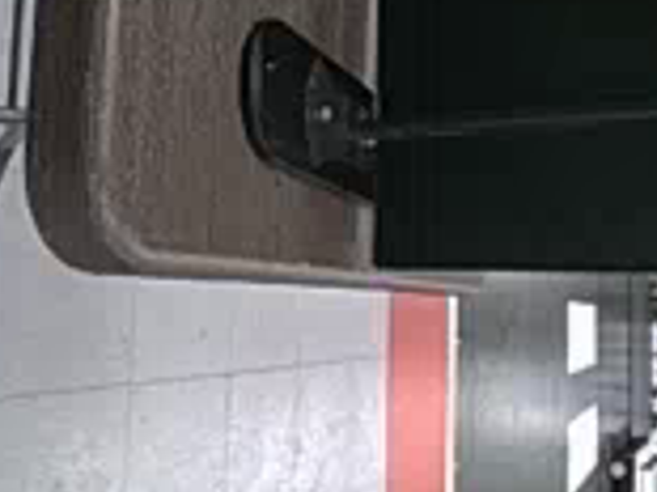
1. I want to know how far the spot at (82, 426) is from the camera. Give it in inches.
56.6 in.
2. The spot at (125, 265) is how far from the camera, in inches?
14.5 in.
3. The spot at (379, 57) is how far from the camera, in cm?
61.3 cm.
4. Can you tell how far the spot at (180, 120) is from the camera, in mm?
389 mm.
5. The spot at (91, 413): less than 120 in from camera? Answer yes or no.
Yes.
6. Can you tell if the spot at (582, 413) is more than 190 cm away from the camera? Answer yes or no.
Yes.
